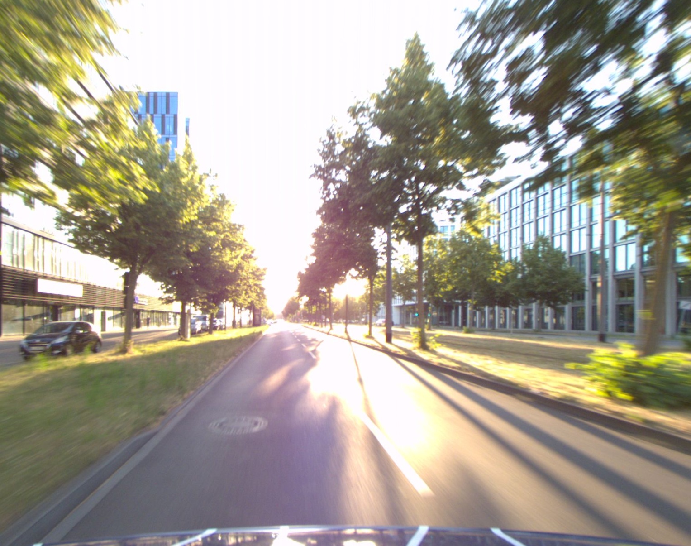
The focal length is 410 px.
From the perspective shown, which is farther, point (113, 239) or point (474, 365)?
point (113, 239)

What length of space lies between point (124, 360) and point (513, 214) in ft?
249

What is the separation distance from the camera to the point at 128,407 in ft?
21.5

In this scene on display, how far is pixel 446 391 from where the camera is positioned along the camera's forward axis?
923 cm

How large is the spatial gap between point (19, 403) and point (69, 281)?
33.9 m

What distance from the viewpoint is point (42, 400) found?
683 centimetres

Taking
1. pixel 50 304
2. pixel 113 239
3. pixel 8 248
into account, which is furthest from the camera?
pixel 50 304

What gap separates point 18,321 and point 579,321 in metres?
70.4

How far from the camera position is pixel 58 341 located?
44.2ft

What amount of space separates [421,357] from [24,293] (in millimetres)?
29576

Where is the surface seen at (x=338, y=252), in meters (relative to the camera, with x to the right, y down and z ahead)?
(-0.62, -1.09, 24.55)

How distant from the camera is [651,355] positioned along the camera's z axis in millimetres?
7099

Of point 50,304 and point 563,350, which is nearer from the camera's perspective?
point 563,350

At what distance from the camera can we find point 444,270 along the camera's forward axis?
46877mm

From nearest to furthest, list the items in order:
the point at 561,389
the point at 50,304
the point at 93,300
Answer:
the point at 561,389, the point at 50,304, the point at 93,300

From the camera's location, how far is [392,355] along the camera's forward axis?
16.5 m

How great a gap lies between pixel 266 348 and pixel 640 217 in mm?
17905

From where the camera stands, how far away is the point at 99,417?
502 centimetres

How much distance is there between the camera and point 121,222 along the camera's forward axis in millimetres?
14046

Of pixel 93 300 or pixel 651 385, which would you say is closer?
pixel 651 385

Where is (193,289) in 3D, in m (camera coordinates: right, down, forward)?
(-8.64, 0.90, 22.20)

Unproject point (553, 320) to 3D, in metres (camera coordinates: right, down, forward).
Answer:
(29.98, 7.40, 66.01)

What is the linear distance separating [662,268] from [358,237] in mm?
21933
